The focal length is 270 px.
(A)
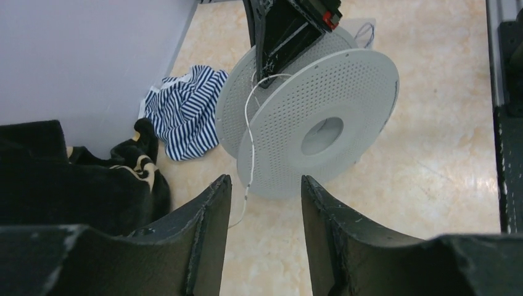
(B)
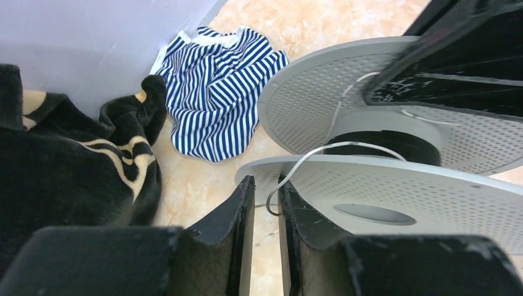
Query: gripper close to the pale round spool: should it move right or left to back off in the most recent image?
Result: Left.
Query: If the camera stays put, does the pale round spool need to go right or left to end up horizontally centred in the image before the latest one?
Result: Left.
